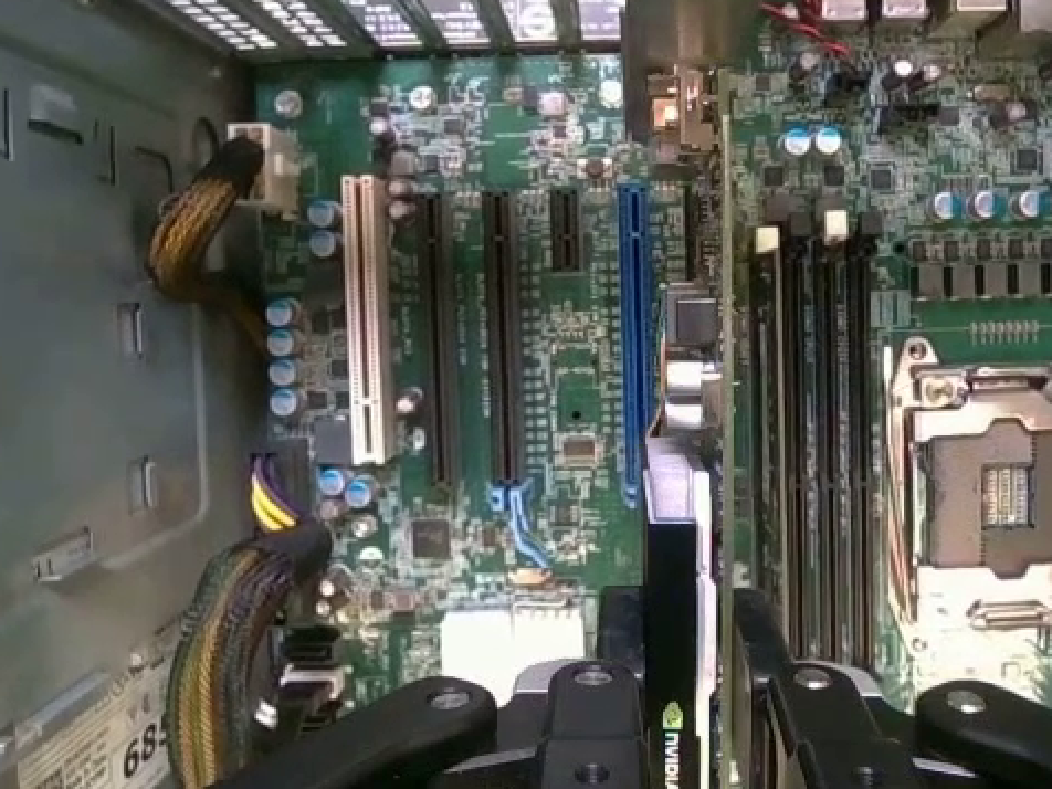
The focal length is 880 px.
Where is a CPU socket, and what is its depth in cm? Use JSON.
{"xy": [1006, 458], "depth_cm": 27.3}
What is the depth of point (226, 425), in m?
0.25
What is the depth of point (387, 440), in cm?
26.4
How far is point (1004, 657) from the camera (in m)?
0.28
